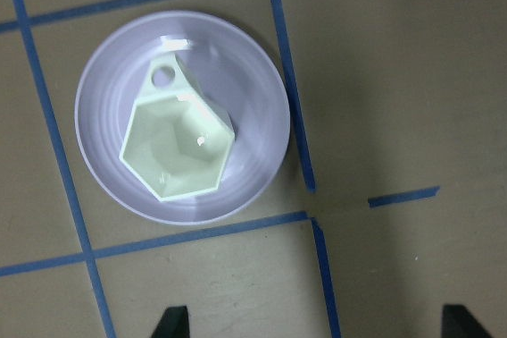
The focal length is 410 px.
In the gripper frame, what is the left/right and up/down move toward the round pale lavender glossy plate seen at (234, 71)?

Go 2.4 in left and 4.7 in up.

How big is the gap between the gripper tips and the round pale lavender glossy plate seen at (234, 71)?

Looks like 11.1 in.

